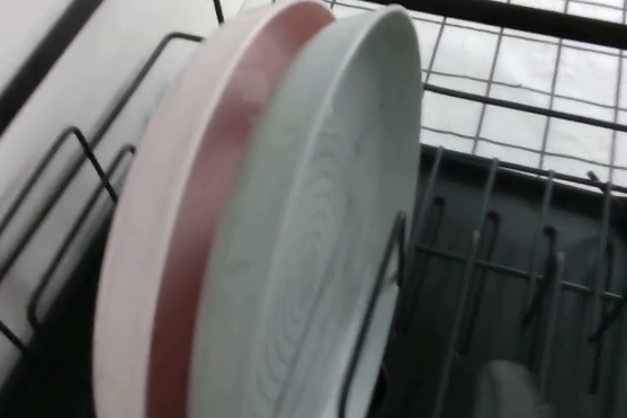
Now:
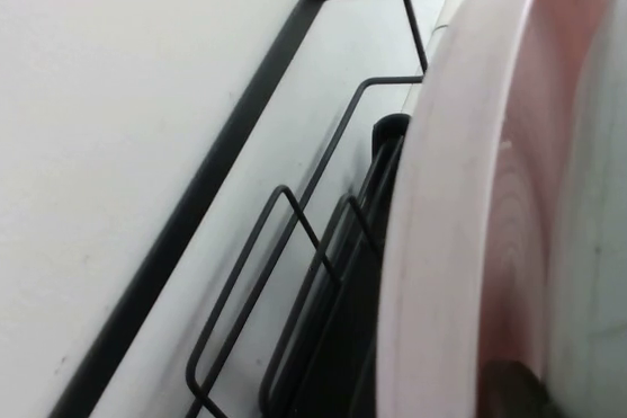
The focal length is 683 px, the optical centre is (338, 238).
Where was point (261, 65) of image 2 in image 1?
[62, 15]
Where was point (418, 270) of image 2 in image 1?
[127, 240]
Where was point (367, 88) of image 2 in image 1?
[171, 40]
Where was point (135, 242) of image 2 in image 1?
out of view
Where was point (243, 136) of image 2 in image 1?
[38, 79]
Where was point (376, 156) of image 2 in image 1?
hidden
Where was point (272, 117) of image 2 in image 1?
[71, 61]
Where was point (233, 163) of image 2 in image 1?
[26, 103]
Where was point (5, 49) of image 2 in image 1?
out of view
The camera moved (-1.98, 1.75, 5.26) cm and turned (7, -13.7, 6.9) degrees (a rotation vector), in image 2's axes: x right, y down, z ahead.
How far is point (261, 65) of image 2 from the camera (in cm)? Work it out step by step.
Same point in image 1: (62, 15)
Lens distortion: small
Without the rotation = (62, 15) rotated by (-7, 13.7, -6.9) degrees = (226, 138)
Disparity in y = 138 - 65 = 73 px
Pixels from centre = 138 - 238 = -100 px
Depth = (focal length · move down - pixels from centre · move ahead) / disparity = (683 · 1.75 - (-100) · 5.26) / 73 = (1195.25 - (-526)) / 73 = 1721.25 / 73 = 23.6 cm
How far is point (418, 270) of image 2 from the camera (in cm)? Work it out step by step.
Same point in image 1: (127, 240)
Lens distortion: small
Without the rotation = (127, 240) rotated by (-7, 13.7, -6.9) degrees = (302, 337)
Disparity in x = 302 - 418 = -116 px
Pixels from centre = 302 - 338 = -36 px
Depth = (focal length · move right - pixels from centre · move ahead) / disparity = (683 · (-1.98) - (-36) · 5.26) / (-116) = (-1352.34 - (-189.36)) / (-116) = -1162.98 / (-116) = 10.0 cm
